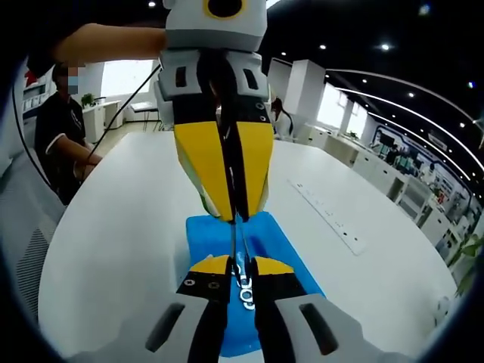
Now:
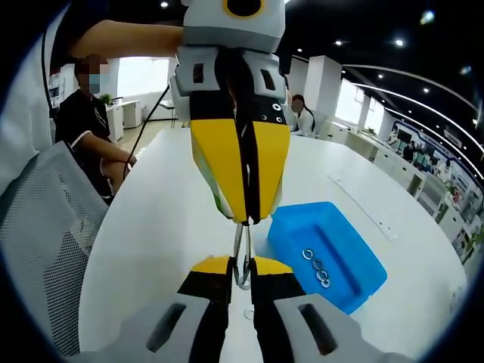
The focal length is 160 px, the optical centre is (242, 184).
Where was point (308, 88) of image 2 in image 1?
[289, 91]
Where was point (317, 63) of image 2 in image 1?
[300, 67]
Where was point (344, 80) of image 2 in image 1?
[327, 84]
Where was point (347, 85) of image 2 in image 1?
[330, 89]
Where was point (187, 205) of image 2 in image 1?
[126, 210]
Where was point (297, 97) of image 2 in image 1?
[277, 101]
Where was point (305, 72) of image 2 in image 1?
[287, 75]
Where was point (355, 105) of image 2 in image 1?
[338, 109]
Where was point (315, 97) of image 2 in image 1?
[296, 101]
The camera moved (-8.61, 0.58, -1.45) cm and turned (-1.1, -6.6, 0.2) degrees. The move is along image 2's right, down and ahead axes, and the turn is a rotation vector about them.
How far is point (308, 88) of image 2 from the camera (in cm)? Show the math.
In image 1: (289, 91)
Lens distortion: too large to triangulate
Depth by eye ≈ 357.0 cm
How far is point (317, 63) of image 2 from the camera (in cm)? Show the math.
In image 1: (300, 67)
Lens distortion: too large to triangulate
Depth by eye ≈ 300.3 cm
